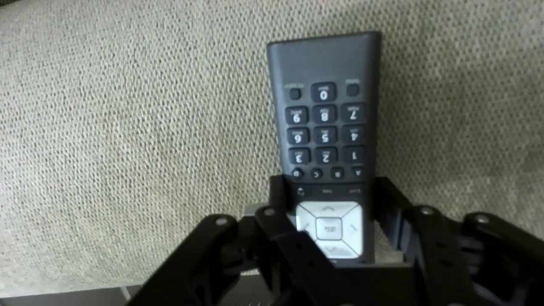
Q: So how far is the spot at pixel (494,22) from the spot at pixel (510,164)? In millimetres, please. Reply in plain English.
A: The distance from the spot at pixel (494,22) to the spot at pixel (510,164) is 73 mm.
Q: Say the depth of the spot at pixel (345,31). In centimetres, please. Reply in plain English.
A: The camera is separated from the spot at pixel (345,31) by 16.0 cm.
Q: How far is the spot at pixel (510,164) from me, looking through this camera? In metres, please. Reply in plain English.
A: The camera sees the spot at pixel (510,164) at a depth of 0.165 m.
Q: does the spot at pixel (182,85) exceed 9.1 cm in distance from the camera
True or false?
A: true
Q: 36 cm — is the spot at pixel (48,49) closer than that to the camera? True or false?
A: true
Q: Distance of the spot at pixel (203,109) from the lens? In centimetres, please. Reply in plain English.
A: The depth of the spot at pixel (203,109) is 17.5 cm.
